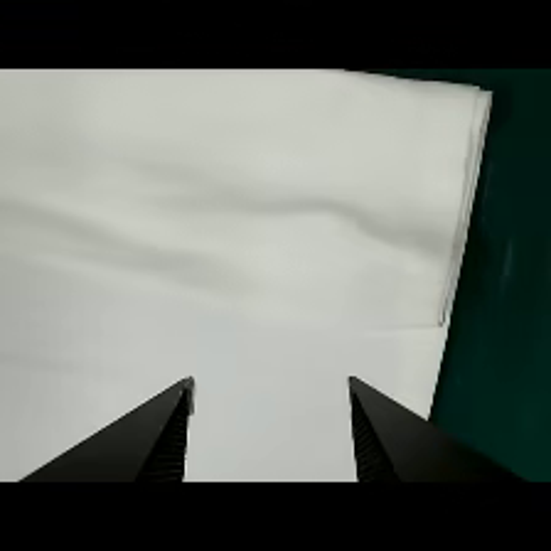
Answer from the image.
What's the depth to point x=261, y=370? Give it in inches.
~13.9 inches

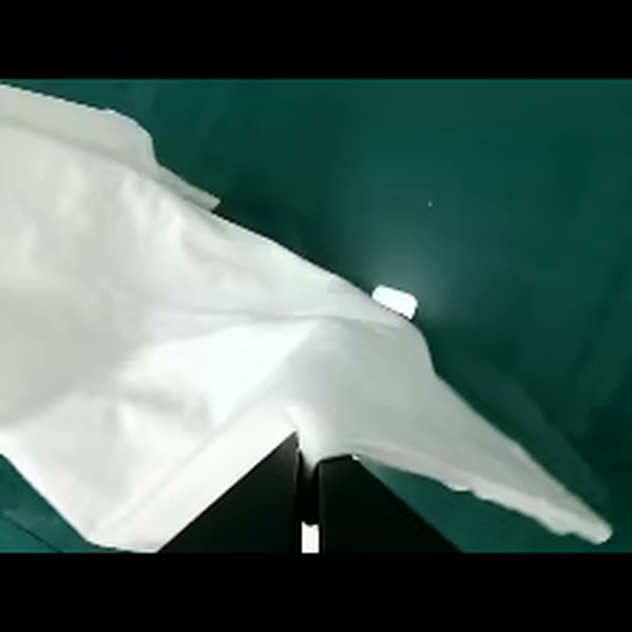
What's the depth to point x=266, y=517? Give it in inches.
~4.6 inches

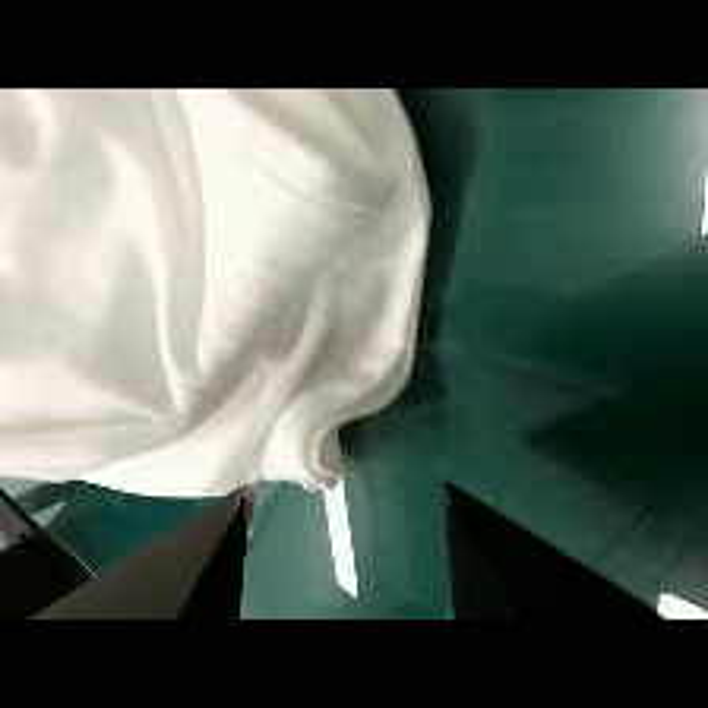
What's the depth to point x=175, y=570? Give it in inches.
~4.8 inches

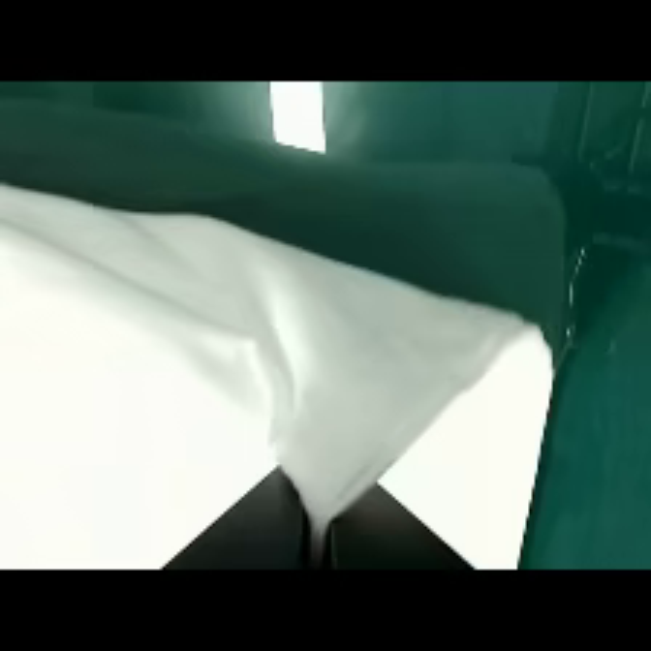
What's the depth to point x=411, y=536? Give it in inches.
~4.6 inches

